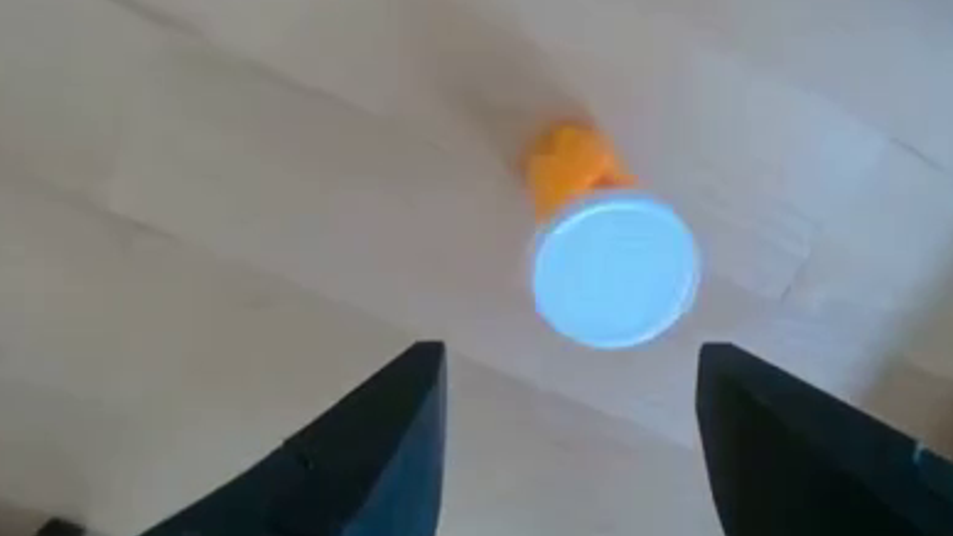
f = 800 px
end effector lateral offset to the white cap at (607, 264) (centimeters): right by 0.9
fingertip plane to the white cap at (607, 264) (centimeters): 2.5
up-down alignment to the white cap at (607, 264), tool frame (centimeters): up by 0.6
